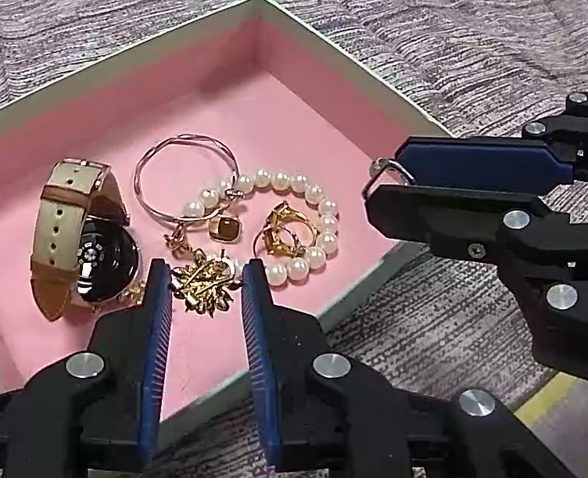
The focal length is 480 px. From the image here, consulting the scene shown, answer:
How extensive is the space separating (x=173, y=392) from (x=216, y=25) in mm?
177

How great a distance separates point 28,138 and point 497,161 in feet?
0.634

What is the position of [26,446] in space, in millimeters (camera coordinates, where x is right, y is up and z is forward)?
(-37, -33, 59)

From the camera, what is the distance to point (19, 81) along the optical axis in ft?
0.784

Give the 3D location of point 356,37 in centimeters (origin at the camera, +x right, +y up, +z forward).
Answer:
(4.4, 12.9, 29.2)

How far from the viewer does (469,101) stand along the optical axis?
11.04 inches

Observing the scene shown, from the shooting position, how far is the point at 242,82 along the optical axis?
26.2cm

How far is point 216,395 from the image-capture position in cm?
13.6

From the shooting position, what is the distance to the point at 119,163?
22.4 cm

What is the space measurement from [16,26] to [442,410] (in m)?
0.335

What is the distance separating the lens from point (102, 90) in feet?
0.669

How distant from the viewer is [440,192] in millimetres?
130

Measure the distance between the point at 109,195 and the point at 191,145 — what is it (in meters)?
0.061

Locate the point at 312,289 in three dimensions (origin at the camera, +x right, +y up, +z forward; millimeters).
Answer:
(8, -22, 206)

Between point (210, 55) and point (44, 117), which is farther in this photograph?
point (210, 55)

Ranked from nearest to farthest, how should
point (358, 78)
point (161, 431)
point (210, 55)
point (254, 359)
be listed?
point (254, 359) < point (161, 431) < point (358, 78) < point (210, 55)

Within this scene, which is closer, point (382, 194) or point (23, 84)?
point (382, 194)

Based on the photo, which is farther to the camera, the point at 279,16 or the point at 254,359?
the point at 279,16

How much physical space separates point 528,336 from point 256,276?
15.5cm

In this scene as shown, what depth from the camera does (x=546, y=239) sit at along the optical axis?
0.105 meters

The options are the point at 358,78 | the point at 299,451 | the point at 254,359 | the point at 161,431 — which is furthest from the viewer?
the point at 358,78

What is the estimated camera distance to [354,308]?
0.655 feet

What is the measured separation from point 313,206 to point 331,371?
14.9cm
